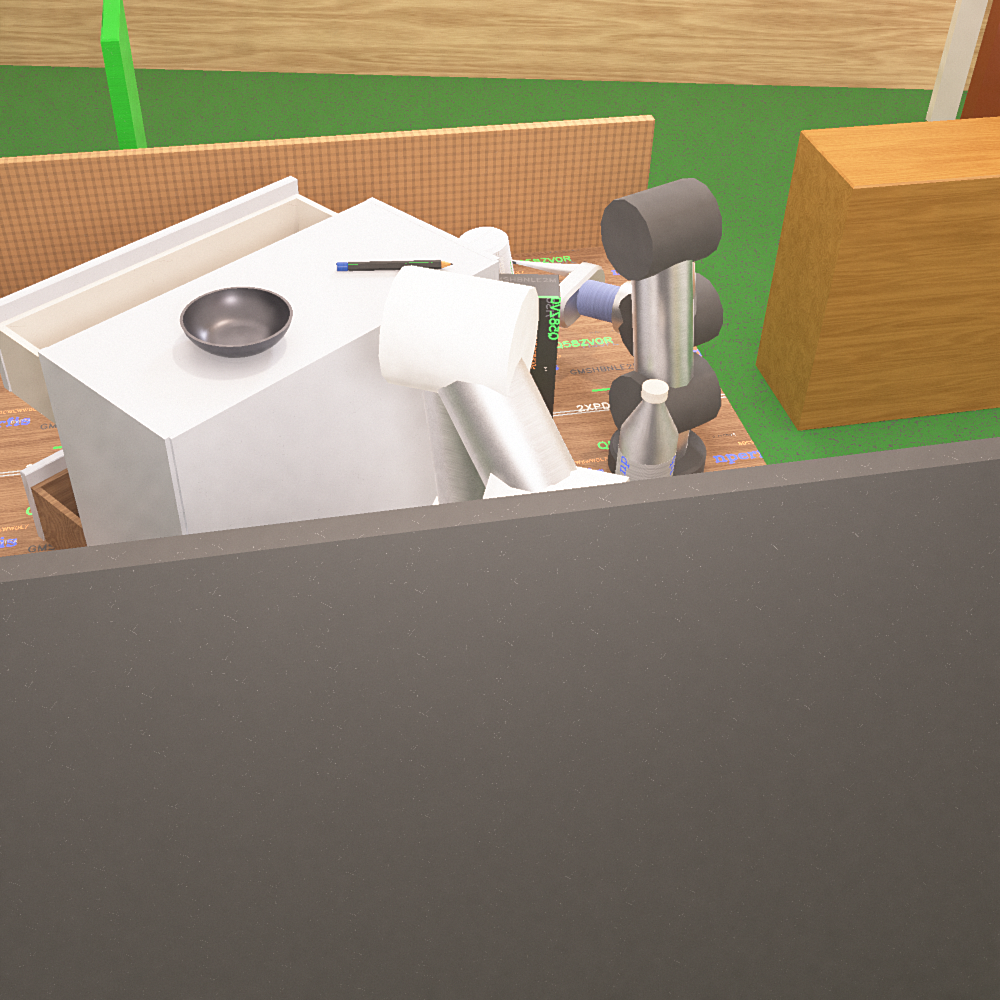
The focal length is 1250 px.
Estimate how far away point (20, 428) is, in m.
1.700
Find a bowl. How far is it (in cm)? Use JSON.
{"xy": [237, 321], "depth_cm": 125.3}
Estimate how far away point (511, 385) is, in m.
1.034
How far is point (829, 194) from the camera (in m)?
2.643
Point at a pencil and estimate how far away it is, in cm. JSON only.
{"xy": [390, 265], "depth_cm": 134.0}
